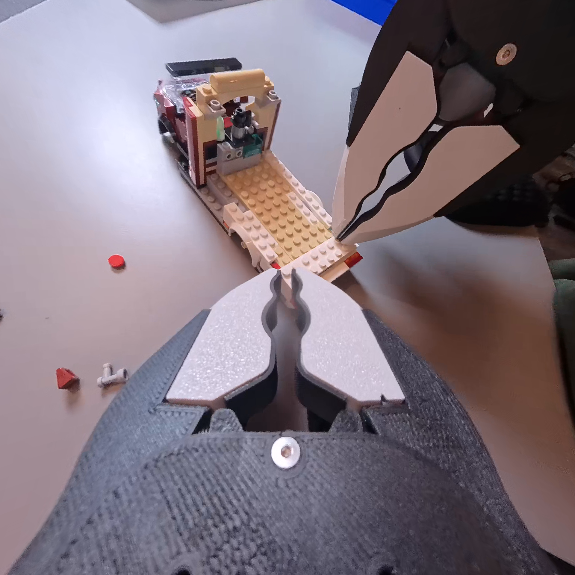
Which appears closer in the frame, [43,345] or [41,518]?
[41,518]

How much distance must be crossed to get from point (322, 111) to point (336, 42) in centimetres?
19.1

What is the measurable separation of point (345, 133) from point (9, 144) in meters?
0.280

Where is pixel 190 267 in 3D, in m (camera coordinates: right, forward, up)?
(-0.063, 0.157, 0.013)

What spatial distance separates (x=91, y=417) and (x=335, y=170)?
0.842 ft

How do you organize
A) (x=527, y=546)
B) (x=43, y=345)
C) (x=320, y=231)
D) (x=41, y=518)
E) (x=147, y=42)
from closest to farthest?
1. (x=527, y=546)
2. (x=41, y=518)
3. (x=43, y=345)
4. (x=320, y=231)
5. (x=147, y=42)

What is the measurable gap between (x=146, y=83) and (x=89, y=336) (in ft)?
0.747

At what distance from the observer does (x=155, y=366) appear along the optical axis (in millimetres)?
72

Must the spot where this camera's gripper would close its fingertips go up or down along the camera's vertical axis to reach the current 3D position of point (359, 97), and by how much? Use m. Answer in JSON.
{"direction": "up", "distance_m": 0.081}

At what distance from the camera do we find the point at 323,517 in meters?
0.041

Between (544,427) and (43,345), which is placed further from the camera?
(544,427)

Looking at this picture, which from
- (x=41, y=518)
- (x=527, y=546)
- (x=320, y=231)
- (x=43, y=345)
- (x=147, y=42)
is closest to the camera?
(x=527, y=546)

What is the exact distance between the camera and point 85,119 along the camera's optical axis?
0.598 feet

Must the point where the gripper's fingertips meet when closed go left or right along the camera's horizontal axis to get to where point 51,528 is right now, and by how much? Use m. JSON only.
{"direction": "left", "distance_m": 0.042}

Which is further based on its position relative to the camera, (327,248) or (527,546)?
(327,248)

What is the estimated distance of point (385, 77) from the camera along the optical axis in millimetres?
107

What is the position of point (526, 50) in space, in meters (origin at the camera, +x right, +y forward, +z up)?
(0.087, 0.087, 0.086)

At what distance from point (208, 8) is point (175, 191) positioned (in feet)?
0.993

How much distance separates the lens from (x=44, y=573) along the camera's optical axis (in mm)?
36

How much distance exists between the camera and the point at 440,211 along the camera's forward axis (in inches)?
5.02

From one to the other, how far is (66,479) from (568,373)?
345 mm

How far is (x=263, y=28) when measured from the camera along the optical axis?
0.318 metres

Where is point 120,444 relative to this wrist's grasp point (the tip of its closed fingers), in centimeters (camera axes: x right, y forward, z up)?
(-3.7, -9.0, -4.4)

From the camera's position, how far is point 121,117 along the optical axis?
0.631 feet

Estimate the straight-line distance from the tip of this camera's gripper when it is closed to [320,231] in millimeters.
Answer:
48

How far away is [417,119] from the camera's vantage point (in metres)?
0.111

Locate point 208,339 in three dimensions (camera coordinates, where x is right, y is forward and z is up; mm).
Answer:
(-27, 82, -18)
